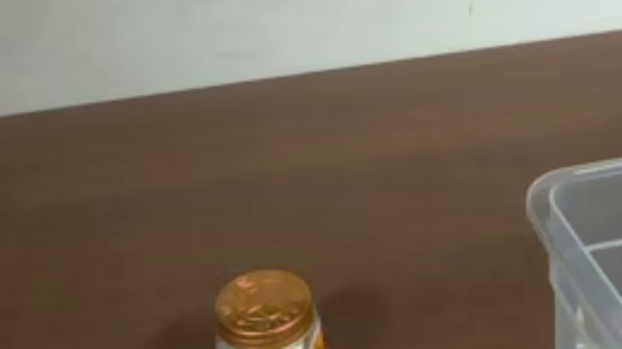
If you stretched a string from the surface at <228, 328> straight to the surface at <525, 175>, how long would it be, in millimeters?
231 mm
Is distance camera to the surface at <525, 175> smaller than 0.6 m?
yes
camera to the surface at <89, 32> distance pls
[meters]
0.617 m
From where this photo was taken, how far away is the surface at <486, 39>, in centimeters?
64.0 cm
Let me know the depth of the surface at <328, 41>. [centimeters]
63.3 cm
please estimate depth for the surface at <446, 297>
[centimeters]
37.8 cm
